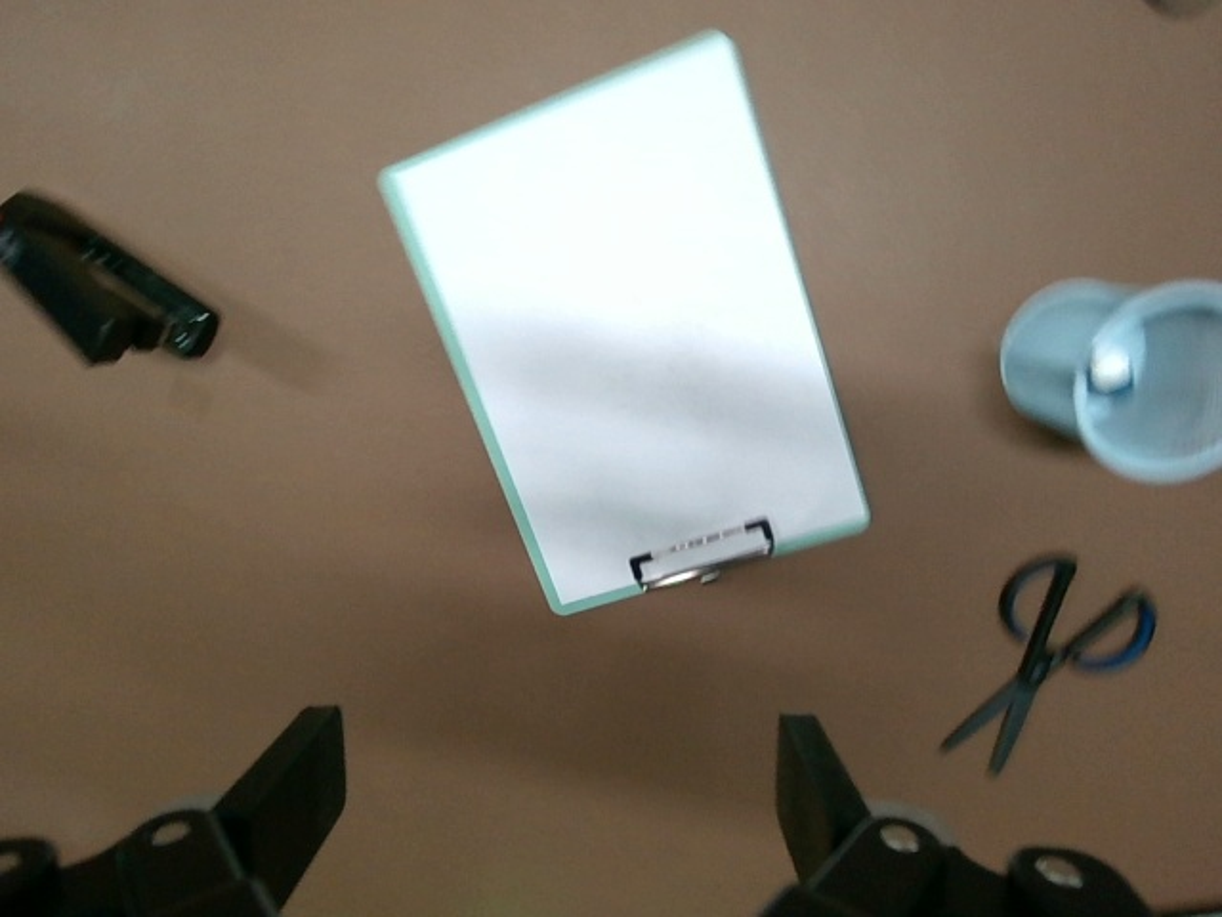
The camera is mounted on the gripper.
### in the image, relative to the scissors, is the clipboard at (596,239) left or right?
Left.

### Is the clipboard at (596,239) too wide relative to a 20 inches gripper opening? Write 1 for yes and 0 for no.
0

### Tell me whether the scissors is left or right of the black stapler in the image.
Right.

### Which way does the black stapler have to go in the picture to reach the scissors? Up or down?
Down.

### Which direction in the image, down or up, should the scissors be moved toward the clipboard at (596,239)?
Up.

